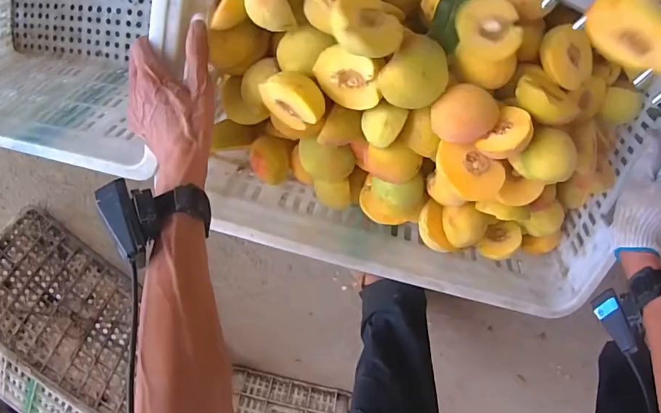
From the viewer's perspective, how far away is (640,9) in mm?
189

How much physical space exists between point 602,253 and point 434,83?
11.61 inches

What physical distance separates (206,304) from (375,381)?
1.209ft

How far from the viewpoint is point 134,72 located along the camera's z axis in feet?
1.259

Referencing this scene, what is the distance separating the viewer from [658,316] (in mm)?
323

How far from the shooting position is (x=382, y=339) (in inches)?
26.41

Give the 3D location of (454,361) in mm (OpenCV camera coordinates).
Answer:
(346, 441, 1193)

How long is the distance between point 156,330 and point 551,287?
18.10 inches

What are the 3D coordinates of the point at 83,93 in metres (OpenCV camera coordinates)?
(-0.376, -0.171, 0.593)

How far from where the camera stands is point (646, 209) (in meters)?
0.365

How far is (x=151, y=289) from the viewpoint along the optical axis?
12.43 inches

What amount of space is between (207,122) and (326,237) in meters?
0.191

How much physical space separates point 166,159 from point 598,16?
1.162 feet

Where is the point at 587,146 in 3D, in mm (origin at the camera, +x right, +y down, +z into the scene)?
(270, -68, 420)

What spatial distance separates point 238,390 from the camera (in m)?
1.024

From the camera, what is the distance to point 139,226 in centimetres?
33.0

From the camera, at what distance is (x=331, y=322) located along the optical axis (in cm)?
95.1
